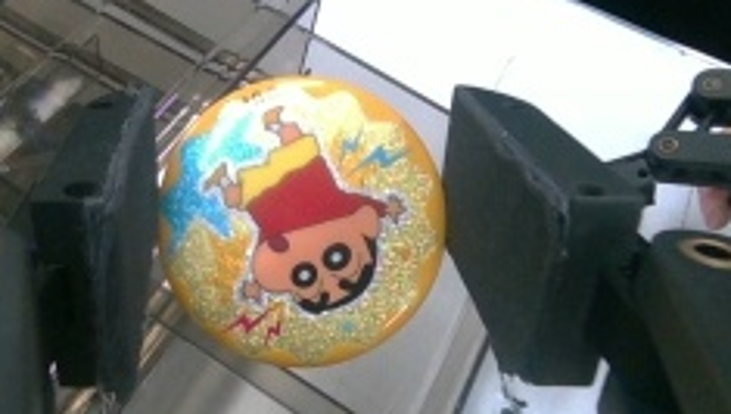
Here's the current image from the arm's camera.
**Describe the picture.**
A black two-jaw gripper is around a round, glittery, yellow-orange item with a cartoon character on it, with a metal wire rack and a pale surface behind.

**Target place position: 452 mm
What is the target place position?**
452 mm

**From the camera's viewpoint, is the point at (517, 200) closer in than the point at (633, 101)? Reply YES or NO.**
YES

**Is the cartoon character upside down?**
Yes, the cartoon character appears upside down.

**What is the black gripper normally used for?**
Gripping and holding objects

